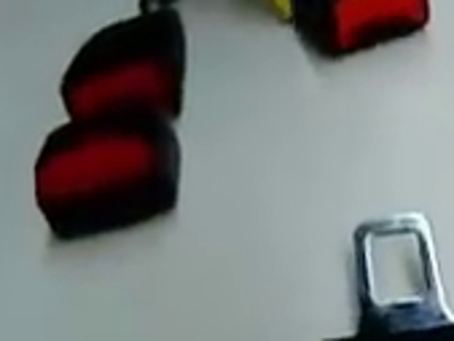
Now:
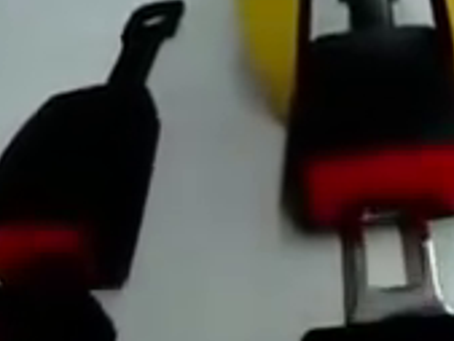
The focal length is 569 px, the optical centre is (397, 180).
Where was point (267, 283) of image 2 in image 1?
[285, 99]
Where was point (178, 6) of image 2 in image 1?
out of view
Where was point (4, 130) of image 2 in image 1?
[52, 74]
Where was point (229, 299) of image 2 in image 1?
[260, 111]
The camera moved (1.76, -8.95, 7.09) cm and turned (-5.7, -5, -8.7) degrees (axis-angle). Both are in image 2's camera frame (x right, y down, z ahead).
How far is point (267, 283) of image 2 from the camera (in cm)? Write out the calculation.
Match in image 1: (285, 99)
Lens distortion: too large to triangulate
Estimated depth ≈ 15.5 cm
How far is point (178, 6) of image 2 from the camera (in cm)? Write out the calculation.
Match in image 1: out of view, so can't triangulate
Estimated depth ≈ 24.3 cm
